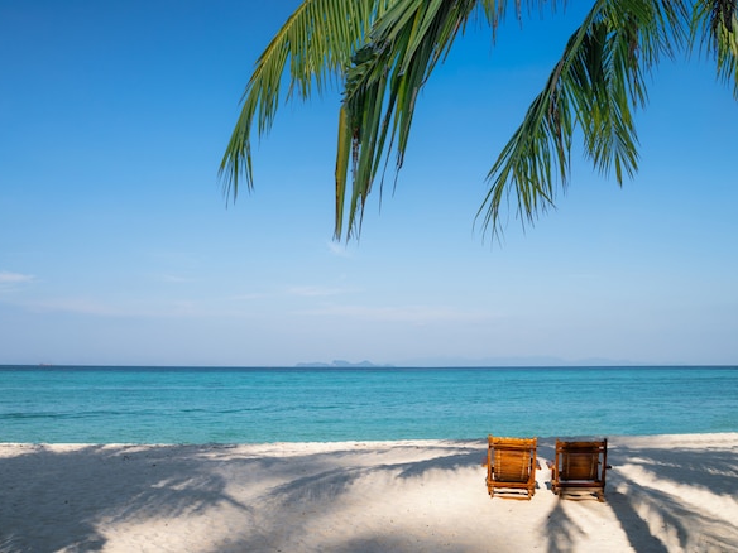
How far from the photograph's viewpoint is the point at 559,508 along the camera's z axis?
7.49m

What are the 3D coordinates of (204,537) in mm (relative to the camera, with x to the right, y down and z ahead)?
(-1765, 2794, 6795)

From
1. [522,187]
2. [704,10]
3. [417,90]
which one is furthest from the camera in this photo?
[704,10]

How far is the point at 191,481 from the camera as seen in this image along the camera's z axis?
927 centimetres

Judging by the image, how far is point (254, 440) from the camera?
75.7 feet

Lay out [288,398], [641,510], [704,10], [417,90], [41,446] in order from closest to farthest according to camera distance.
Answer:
[417,90], [704,10], [641,510], [41,446], [288,398]

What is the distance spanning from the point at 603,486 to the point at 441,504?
6.42 ft

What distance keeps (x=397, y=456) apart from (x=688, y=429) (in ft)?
62.0

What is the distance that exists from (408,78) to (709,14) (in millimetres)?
3979

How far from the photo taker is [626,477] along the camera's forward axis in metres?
8.92

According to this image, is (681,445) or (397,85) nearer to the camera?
(397,85)

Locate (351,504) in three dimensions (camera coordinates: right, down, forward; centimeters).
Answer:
(-21, 287, 797)

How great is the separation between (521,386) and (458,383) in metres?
11.1

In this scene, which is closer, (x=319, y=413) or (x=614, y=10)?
(x=614, y=10)

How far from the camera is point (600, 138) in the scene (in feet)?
16.4

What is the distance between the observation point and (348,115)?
1.62m

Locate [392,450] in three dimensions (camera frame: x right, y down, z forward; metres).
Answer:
(0.47, 3.49, 12.71)

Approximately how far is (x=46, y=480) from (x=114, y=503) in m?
2.25

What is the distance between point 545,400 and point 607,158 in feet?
128

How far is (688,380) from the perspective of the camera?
74.2 meters

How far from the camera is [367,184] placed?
1463mm

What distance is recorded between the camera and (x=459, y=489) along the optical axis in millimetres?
8422

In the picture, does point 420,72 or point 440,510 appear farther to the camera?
point 440,510
